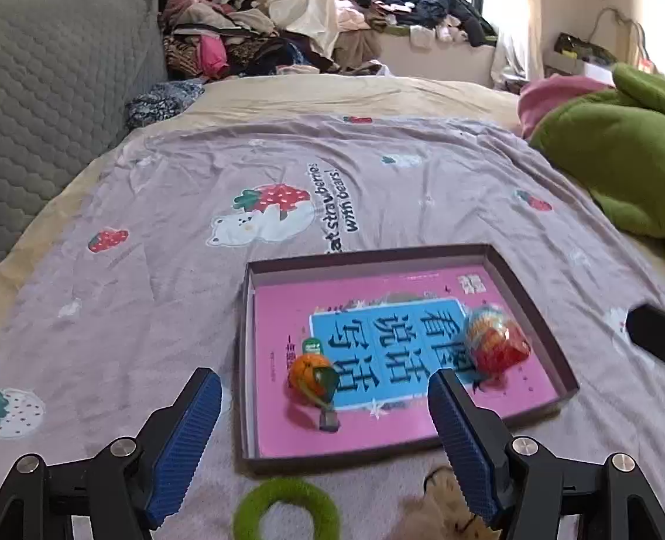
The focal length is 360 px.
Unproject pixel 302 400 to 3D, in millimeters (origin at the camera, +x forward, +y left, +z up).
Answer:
(301, 26, -114)

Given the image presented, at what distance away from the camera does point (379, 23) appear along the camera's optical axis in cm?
218.2

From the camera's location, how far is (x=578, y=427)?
0.26 meters

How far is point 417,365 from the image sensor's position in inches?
12.91

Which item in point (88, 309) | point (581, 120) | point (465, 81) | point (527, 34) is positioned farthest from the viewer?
point (465, 81)

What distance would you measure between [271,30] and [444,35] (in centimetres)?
139.8

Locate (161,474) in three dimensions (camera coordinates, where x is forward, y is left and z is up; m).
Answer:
(0.066, 0.039, -0.047)

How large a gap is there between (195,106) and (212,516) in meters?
1.23

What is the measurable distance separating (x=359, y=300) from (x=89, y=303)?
1.075ft

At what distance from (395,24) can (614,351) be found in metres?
2.73

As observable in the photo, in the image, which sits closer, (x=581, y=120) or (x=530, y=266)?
(x=530, y=266)

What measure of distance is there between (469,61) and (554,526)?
3094 millimetres

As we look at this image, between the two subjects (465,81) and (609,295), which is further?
(465,81)

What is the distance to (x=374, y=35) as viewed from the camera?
223.0 cm

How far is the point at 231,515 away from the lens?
0.21m

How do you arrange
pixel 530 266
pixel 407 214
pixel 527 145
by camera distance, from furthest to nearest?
pixel 527 145
pixel 407 214
pixel 530 266

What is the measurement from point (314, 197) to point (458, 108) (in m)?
0.79

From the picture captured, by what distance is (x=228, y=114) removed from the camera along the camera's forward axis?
96.7 cm

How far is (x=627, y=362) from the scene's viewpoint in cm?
30.7

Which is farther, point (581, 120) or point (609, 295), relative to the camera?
point (581, 120)

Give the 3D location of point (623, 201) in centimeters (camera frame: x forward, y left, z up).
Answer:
(54.4, -58.4, 14.2)

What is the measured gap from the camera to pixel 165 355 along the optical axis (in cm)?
32.5

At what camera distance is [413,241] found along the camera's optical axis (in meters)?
0.48
